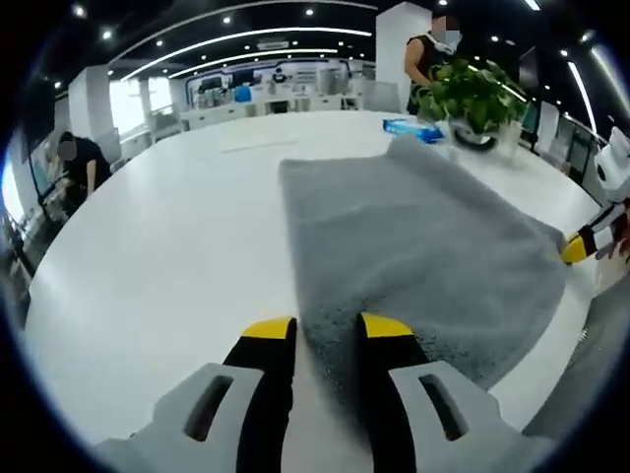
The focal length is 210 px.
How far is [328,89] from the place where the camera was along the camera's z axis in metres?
2.84

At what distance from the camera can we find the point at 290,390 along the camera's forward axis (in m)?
0.08

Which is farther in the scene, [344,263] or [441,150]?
[441,150]

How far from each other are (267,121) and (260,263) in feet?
2.40

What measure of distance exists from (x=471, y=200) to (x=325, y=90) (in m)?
3.47

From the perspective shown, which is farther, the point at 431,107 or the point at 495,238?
the point at 431,107

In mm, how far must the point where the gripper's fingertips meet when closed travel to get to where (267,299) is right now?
38

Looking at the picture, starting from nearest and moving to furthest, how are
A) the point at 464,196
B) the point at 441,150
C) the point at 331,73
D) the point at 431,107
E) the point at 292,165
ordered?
the point at 464,196
the point at 292,165
the point at 441,150
the point at 431,107
the point at 331,73

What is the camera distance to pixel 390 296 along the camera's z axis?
130 millimetres

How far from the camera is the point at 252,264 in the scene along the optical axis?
0.16 meters

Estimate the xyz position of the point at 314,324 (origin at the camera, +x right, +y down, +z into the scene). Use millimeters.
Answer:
(-5, 57, 116)

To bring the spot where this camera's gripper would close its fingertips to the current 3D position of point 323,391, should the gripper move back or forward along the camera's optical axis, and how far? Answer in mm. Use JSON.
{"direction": "back", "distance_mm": 38}

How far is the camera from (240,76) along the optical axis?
4198 millimetres

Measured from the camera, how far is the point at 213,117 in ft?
6.70

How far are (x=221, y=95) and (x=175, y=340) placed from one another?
6025 mm

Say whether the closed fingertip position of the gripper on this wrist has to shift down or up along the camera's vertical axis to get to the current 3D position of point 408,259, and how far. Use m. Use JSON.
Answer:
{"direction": "up", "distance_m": 0.027}

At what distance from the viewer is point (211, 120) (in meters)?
2.05

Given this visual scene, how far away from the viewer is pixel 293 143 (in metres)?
0.43

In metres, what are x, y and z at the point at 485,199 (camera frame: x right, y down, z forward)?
(0.205, -0.037, 0.203)

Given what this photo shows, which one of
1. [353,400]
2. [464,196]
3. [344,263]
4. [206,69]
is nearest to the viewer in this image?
[353,400]

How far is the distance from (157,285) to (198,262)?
4.7cm

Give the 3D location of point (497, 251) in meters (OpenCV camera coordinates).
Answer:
(0.175, 0.023, 0.155)

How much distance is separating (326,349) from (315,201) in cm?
15.9

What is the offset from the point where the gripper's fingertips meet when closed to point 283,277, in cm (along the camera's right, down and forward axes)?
(-2.6, -1.5, 2.6)

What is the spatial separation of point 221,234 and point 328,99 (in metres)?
2.75

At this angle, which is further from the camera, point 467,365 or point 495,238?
point 495,238

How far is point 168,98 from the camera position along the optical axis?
12.468 ft
